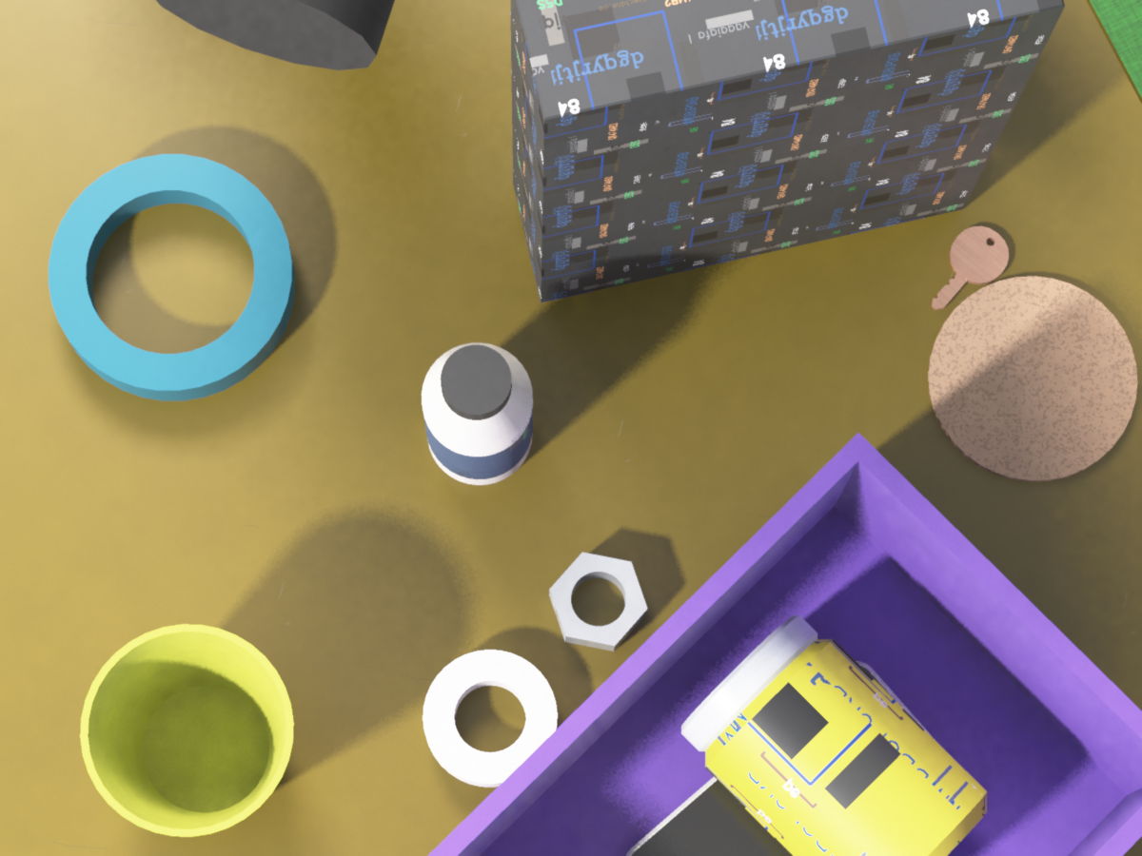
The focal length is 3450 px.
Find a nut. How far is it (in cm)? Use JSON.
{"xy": [603, 571], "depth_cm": 153.6}
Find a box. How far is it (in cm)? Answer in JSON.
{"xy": [750, 124], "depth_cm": 135.2}
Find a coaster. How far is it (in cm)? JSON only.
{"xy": [1033, 379], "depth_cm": 157.2}
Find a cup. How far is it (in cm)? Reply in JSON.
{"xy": [187, 730], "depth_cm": 153.7}
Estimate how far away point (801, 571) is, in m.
1.555
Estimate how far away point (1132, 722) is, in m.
1.427
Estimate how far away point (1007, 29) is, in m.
1.302
